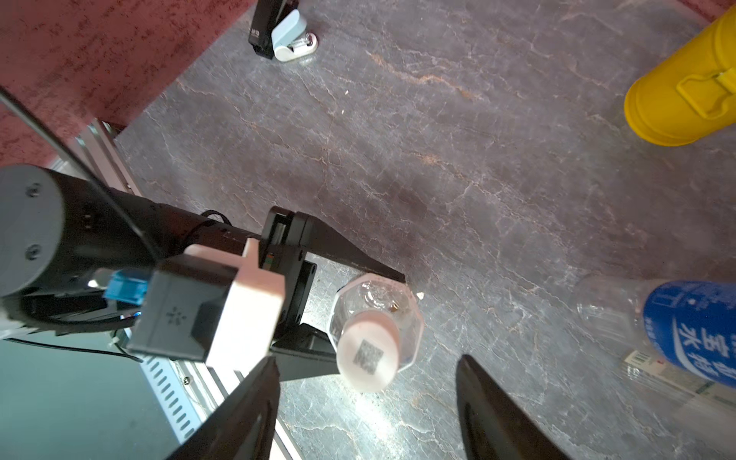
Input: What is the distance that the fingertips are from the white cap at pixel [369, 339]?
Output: The white cap at pixel [369, 339] is 0.022m away.
